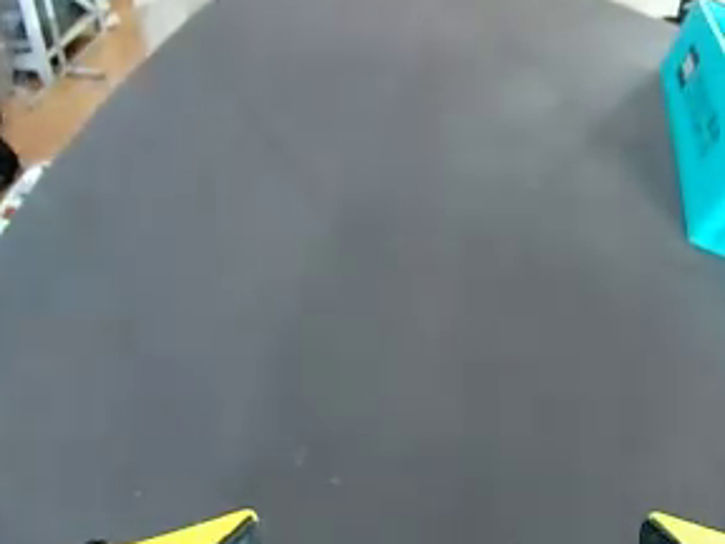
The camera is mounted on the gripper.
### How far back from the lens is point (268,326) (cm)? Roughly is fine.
Depth: 38 cm.

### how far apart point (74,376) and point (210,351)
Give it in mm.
Approximately 111 mm.

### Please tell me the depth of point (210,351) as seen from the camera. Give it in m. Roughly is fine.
Looks like 0.37 m.

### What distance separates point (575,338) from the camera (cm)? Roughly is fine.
Approximately 39 cm.

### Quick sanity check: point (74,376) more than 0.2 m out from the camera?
yep

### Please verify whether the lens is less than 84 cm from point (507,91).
yep

